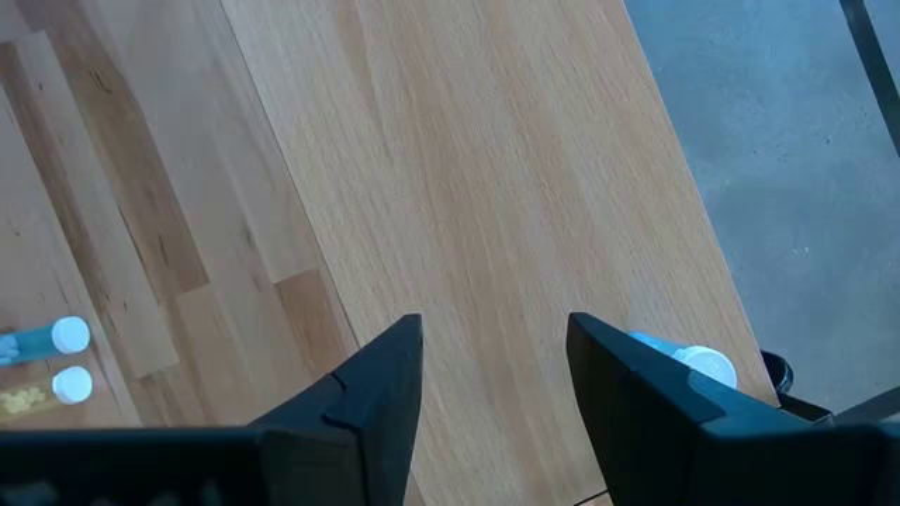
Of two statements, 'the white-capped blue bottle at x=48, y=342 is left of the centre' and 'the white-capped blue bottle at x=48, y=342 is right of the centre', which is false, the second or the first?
the second

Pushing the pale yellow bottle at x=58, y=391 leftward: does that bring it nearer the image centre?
no

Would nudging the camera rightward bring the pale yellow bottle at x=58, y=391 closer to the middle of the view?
no

